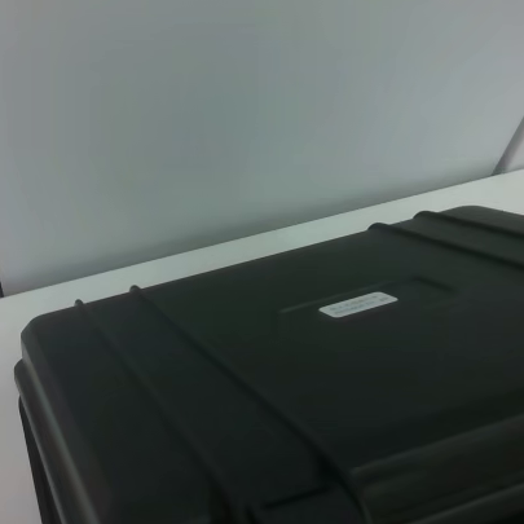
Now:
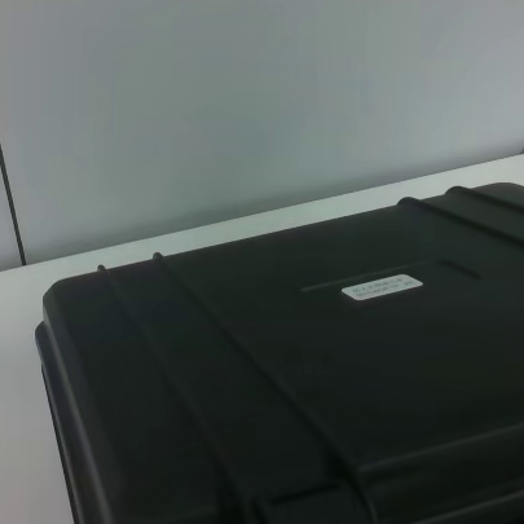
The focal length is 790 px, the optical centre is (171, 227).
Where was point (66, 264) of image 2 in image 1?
[46, 294]
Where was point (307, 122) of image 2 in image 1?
[278, 150]
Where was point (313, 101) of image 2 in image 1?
[283, 130]
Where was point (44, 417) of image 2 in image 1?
[20, 452]
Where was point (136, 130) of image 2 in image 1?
[109, 162]
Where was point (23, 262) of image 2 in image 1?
[1, 293]
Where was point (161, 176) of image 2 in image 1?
[135, 206]
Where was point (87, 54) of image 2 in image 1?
[56, 91]
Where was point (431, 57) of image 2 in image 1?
[398, 85]
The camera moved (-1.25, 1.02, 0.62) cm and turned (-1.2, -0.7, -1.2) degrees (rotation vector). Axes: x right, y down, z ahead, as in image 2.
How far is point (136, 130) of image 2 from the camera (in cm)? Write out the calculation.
In image 1: (109, 162)
Lens distortion: small
Without the rotation = (109, 162) rotated by (1.2, 0.7, 1.2) degrees = (120, 144)
Shift in x = 120 - 136 = -16 px
Pixels from centre = 120 - 171 = -51 px
Depth = (focal length * move right - pixels from centre * move ahead) / shift = (790 * (-1.25) - (-51) * 0.62) / (-16) = (-987.5 - (-31.62)) / (-16) = -955.88 / (-16) = 59.7 cm
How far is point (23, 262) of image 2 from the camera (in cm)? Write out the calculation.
In image 1: (1, 293)
Lens distortion: small
Without the rotation = (1, 293) rotated by (1.2, 0.7, 1.2) degrees = (10, 273)
Shift in x = 10 - 23 = -13 px
Pixels from centre = 10 - 171 = -161 px
Depth = (focal length * move right - pixels from centre * move ahead) / shift = (790 * (-1.25) - (-161) * 0.62) / (-13) = (-987.5 - (-99.82)) / (-13) = -887.68 / (-13) = 68.3 cm
